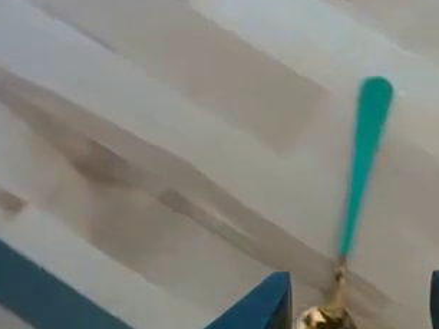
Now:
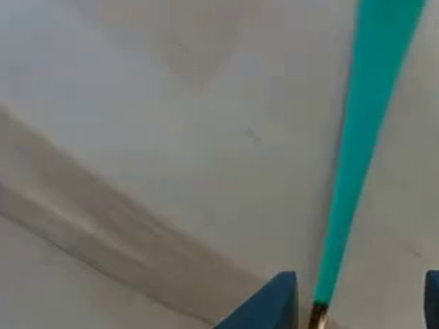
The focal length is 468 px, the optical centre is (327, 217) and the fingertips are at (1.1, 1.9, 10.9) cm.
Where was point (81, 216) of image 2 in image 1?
[226, 217]
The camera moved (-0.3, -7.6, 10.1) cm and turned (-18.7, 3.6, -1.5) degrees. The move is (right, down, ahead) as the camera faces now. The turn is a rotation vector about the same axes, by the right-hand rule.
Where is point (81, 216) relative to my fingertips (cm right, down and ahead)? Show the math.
In image 1: (226, 217)
Lens distortion: small
Corrected for the turn = (226, 217) rotated by (18.7, -3.6, 1.5) degrees = (190, 54)
Parallax in y = 54 − 216 = -162 px
Pixels from centre = 54 − 217 = -163 px
Depth = (focal length × move down − pixels from centre × move ahead) ÷ parallax = (468 × (-7.6) − (-163) × 10.1) ÷ (-162) = (-3556.8 − (-1646.3)) ÷ (-162) = -1910.5 ÷ (-162) = 11.8 cm
Right of the camera = (x − centre x) × depth ÷ focal length = (81 − 327) × 11.8 ÷ 468 = -6.2 cm
Down from the camera = (y − centre y) × depth ÷ focal length = (216 − 217) × 11.8 ÷ 468 = 0.0 cm
From the fingertips = (right, down, depth) − fingertips = (-6.2, 0.0, 11.8) − (1.1, 1.9, 10.9) = (-7.3, -1.9, 0.9) cm
Between the fingers? no
